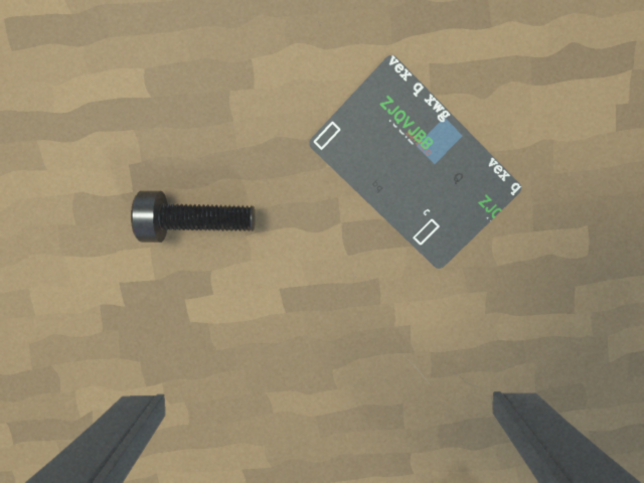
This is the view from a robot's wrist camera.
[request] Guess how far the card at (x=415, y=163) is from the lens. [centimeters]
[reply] 23.8 cm.
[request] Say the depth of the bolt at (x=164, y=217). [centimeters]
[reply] 22.8 cm.
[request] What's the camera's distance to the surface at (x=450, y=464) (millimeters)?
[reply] 269 mm.
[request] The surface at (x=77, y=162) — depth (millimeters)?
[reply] 238 mm.
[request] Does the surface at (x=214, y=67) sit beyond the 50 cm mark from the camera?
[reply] No.
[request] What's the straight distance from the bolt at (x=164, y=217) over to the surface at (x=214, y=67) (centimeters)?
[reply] 6.9 cm.
